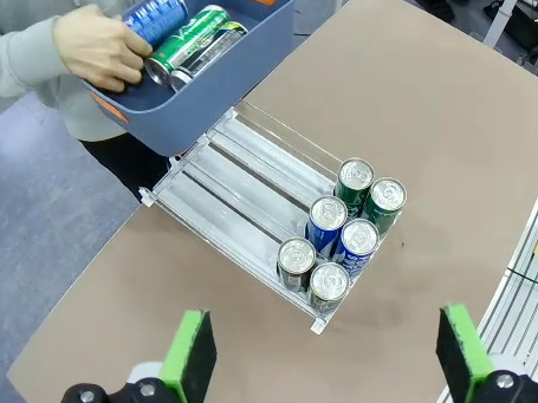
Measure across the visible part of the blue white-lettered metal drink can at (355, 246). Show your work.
True size ~ 5.0 cm
Edge pixels: (339, 236), (371, 256)
Apparent size = sqrt((371 - 339)**2 + (256 - 236)**2) = 38 px
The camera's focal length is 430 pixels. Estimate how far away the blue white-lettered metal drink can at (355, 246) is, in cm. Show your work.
Distance = focal length * true size / apparent size = 430 * 5.0 / 38 = 56.6 cm
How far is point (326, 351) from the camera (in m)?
0.626
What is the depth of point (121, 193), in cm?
165.0
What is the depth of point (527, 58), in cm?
222.1
